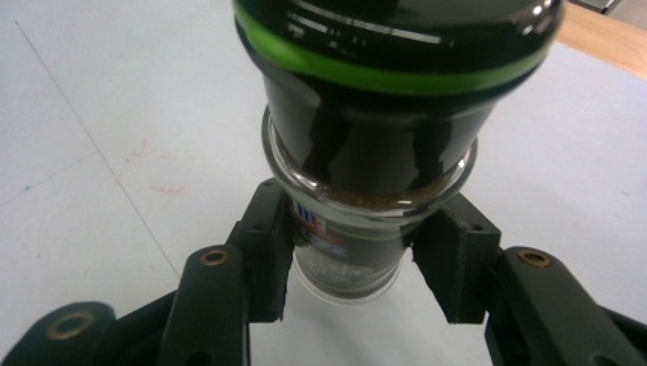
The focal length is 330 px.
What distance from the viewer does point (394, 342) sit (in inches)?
5.51

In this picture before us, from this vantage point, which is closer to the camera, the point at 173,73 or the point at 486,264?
the point at 486,264

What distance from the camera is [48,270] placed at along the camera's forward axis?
0.537ft

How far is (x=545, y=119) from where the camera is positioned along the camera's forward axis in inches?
7.98

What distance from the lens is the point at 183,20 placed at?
27.7 cm

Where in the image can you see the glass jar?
(366, 153)

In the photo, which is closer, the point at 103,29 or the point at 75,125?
the point at 75,125

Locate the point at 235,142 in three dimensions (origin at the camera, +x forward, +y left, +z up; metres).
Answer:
(0.203, 0.053, 0.025)

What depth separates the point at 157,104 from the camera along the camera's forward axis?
0.224m

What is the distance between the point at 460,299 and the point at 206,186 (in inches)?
5.98

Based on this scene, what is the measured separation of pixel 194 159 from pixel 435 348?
16.1cm

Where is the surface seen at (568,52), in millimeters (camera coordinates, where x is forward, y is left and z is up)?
(234, -175, 93)

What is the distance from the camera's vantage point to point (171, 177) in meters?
0.191

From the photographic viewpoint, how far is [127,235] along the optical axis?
0.566 feet

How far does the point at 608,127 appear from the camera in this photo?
0.649ft

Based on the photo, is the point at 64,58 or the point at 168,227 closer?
the point at 168,227

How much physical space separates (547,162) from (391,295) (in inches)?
4.71
